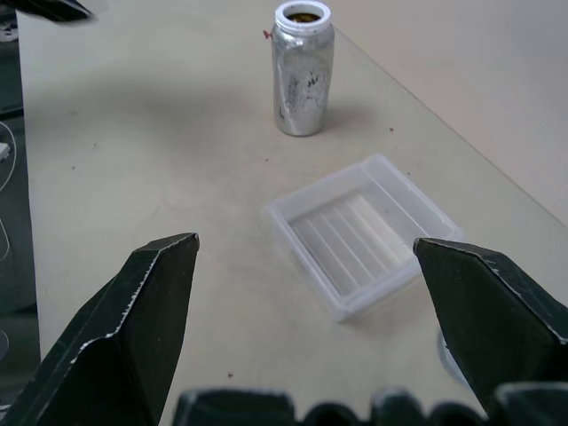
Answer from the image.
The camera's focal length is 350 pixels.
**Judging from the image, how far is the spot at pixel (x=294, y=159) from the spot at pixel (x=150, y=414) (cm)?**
27.5 centimeters

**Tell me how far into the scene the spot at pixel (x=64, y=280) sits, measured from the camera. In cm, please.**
25.3 centimeters

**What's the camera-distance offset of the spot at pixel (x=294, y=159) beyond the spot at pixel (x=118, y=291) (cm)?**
25.8 centimeters

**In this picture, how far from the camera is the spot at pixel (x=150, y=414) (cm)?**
6.7 centimeters

